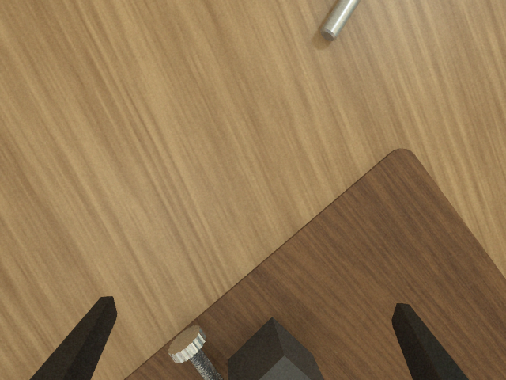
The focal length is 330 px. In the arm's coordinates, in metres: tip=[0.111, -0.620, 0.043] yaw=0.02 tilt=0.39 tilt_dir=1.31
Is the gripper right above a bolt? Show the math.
Bolt: pixel (192, 350)
Spot straight below the gripper: (238, 238)
Offset right in the picture ≈ -0.028 m
Offset up in the picture ≈ -0.061 m
Picture right, in the arm's axes = (cos(yaw), sin(yaw)) = (cos(0.02), sin(0.02)) = (1.000, 0.020)
Picture up, in the arm's axes = (-sin(yaw), cos(yaw)) = (-0.020, 1.000)
Move = offset right × picture right + offset up × picture up = -0.028 × (1.000, 0.020) + (-0.061) × (-0.020, 1.000) = (-0.027, -0.062) m
New position = tip + move = (0.111, -0.620) + (-0.027, -0.062) = (0.084, -0.682) m
Length of the move = √((-0.027)² + (-0.062)²) = 0.068 m
Lined up (within 0.02 m)? 0.068 ≥ 0.02, so no
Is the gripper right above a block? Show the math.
Block: pixel (273, 357)
Spot straight below the gripper: (238, 238)
Offset right in the picture ≈ 0.018 m
Offset up in the picture ≈ -0.059 m
Picture right, in the arm's axes = (cos(yaw), sin(yaw)) = (cos(0.02), sin(0.02)) = (1.000, 0.020)
Picture up, in the arm's axes = (-sin(yaw), cos(yaw)) = (-0.020, 1.000)
Move = offset right × picture right + offset up × picture up = 0.018 × (1.000, 0.020) + (-0.059) × (-0.020, 1.000) = (0.019, -0.059) m
New position = tip + move = (0.111, -0.620) + (0.019, -0.059) = (0.130, -0.679) m
Length of the move = √(0.019² + (-0.059)²) = 0.062 m
Lined up (within 0.02 m)? 0.062 ≥ 0.02, so no
